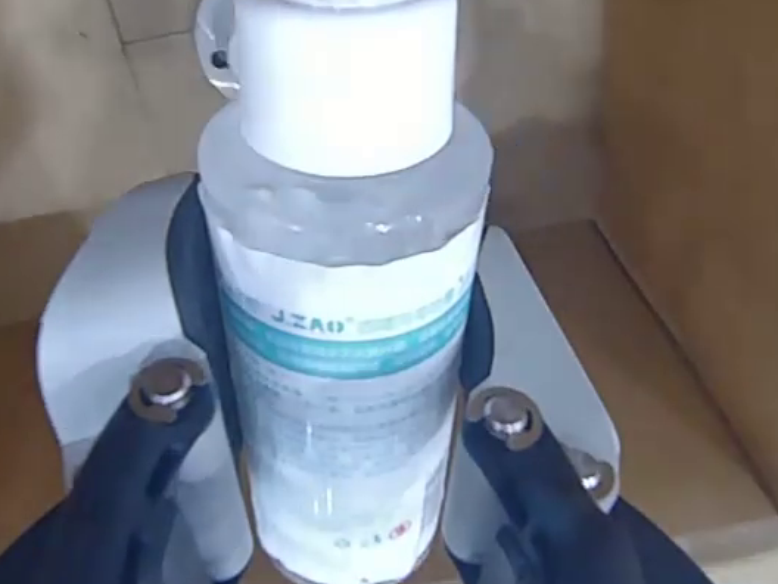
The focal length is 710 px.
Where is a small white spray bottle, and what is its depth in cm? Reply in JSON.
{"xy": [345, 173], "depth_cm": 9.5}
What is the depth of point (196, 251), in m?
0.117
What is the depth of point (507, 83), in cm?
26.8
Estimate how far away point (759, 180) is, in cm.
17.9
